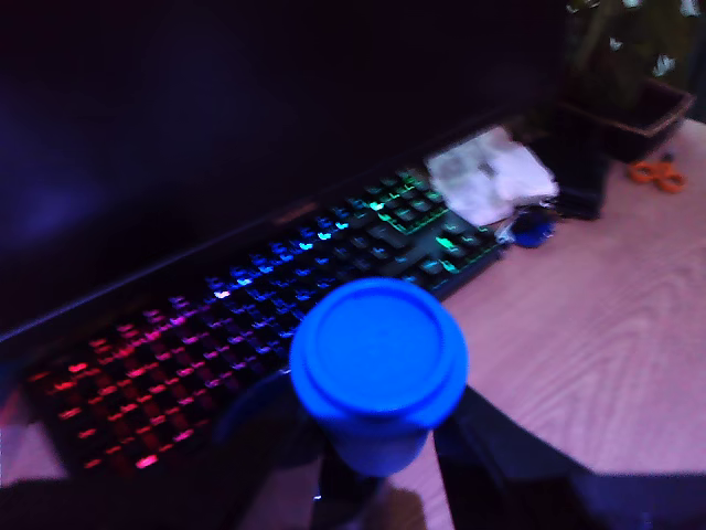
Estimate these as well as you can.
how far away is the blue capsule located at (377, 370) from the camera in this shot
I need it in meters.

0.096 meters

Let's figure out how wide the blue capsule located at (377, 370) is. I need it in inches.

1.3 inches

